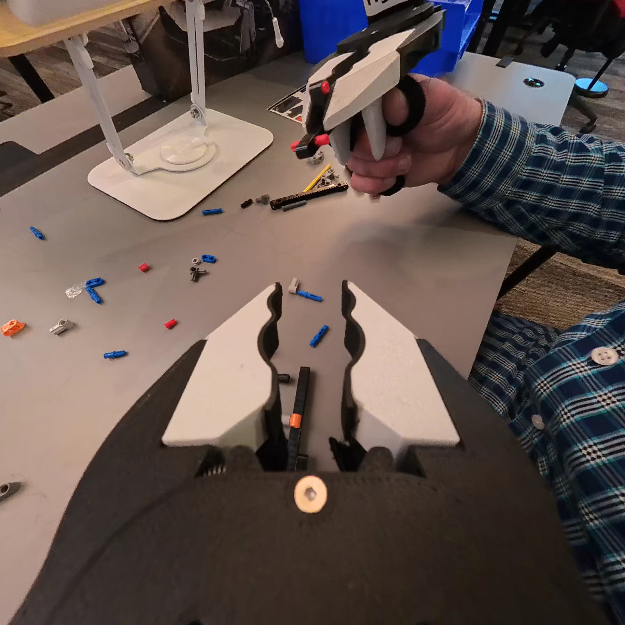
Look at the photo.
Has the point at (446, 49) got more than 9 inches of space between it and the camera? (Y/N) Y
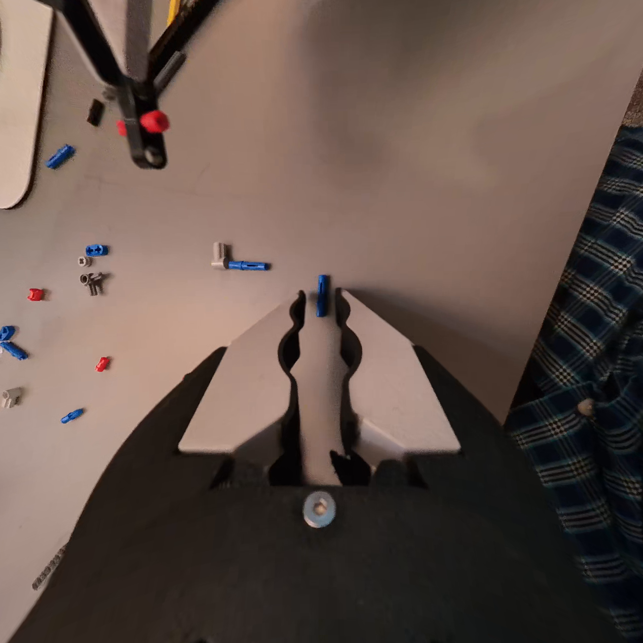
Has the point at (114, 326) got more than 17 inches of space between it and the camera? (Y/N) N
